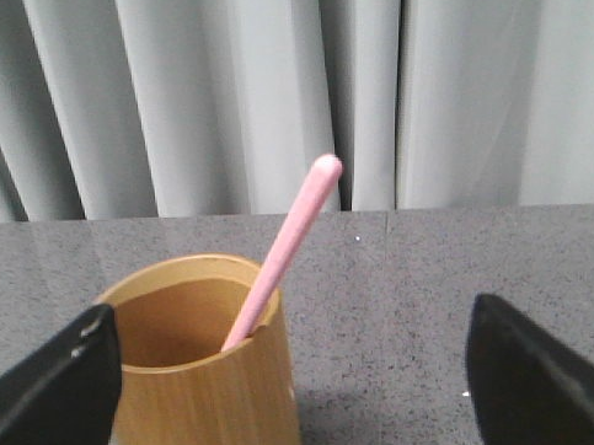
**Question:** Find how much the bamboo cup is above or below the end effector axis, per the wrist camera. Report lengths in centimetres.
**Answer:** 9.4 centimetres down.

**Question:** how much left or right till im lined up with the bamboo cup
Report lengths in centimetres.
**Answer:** 3.6 centimetres to the left.

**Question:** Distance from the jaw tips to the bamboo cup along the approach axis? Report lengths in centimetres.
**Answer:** 8.5 centimetres.

